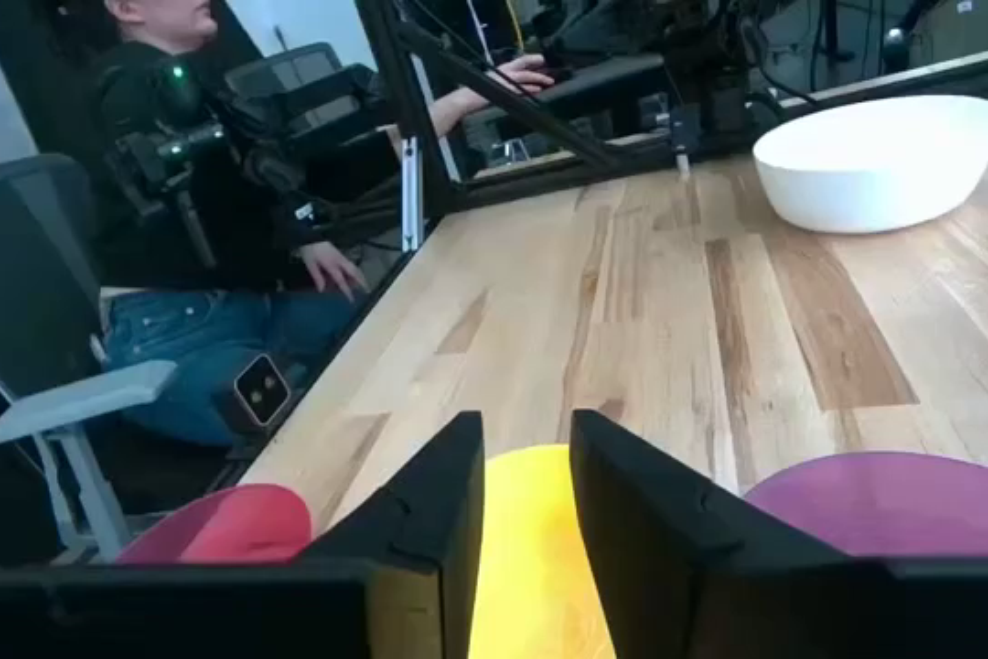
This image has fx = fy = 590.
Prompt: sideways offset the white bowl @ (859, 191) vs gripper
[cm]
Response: I need to move sideways to line up with the white bowl @ (859, 191), and the move is 25.2 cm right.

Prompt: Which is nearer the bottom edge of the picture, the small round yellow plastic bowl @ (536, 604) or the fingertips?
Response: The small round yellow plastic bowl @ (536, 604) is closer to the bottom edge than the fingertips.

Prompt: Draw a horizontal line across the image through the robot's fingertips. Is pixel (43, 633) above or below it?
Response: Pixel (43, 633) appears below the robot's fingertips in the image.

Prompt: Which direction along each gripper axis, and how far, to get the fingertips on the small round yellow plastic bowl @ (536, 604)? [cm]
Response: Measured from the fingertips in the tool frame, the small round yellow plastic bowl @ (536, 604) lies 1.4 cm right, 14.4 cm down and 10.2 cm forward.

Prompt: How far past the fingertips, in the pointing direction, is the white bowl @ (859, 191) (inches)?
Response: Along the gripper's pointing direction, the white bowl @ (859, 191) lies ahead of the fingertips by 12.7 in.

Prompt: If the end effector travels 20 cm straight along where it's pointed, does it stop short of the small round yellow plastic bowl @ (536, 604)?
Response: No.

